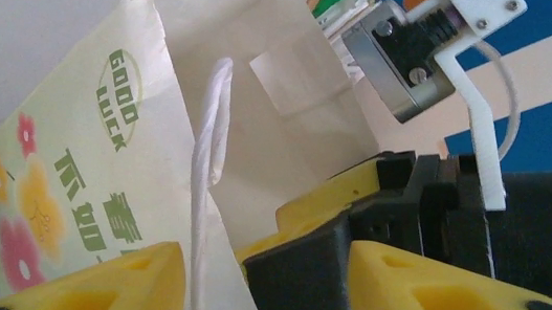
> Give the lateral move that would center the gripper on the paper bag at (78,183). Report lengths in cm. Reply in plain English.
The lateral move that lines the hand up with the paper bag at (78,183) is 8.3 centimetres left.
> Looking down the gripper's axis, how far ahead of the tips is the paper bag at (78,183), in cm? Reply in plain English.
The fingertips would come level with the paper bag at (78,183) after a forward move of 8.1 centimetres.
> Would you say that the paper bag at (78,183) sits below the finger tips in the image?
No.
